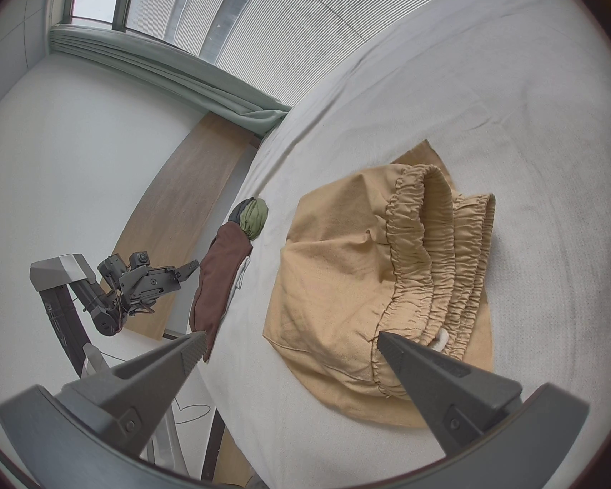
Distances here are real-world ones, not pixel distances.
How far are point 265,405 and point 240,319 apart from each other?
195 millimetres

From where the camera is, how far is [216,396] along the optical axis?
0.311m

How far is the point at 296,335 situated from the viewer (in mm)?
161

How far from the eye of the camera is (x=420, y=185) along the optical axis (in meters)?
0.105

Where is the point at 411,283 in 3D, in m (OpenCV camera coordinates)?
(0.076, 0.028, 0.121)

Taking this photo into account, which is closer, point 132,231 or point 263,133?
point 132,231

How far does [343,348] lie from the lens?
0.117m

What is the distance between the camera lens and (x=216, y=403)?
30.0 centimetres

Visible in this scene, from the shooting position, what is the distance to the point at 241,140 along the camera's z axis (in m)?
1.190

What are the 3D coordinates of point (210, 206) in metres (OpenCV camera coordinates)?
(-0.553, -0.220, 0.980)

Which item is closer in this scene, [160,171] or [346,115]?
[346,115]

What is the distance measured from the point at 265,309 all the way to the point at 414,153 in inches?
12.35

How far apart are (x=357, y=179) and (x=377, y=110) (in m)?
0.223

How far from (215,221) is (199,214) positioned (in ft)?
0.328

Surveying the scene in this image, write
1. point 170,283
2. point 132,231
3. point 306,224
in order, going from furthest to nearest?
point 132,231 > point 170,283 > point 306,224

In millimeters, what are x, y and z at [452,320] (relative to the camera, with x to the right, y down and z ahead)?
(100, 51, 101)

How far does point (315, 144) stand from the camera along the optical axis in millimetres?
442

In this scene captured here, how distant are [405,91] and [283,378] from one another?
0.478 meters

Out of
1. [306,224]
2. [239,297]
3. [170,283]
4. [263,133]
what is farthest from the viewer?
[263,133]

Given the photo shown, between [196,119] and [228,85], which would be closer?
[228,85]

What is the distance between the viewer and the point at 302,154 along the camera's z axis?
0.477m

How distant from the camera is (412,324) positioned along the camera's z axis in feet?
0.354

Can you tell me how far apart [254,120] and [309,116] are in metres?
0.671
